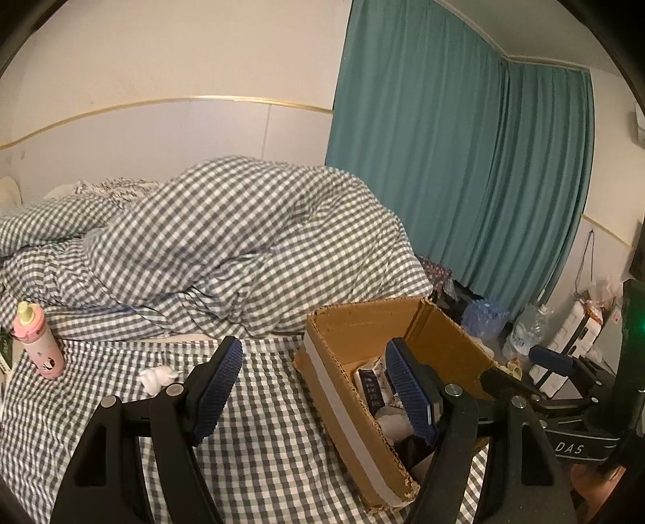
- the crumpled tissue seen at column 157, row 377 z-depth: 320 millimetres
- estimated 3D distance, the crumpled tissue seen at column 157, row 377 to the point at column 439, row 100: 1980 millimetres
- the box seen at column 343, row 391-to-point at column 380, row 164 depth gap: 1129 millimetres
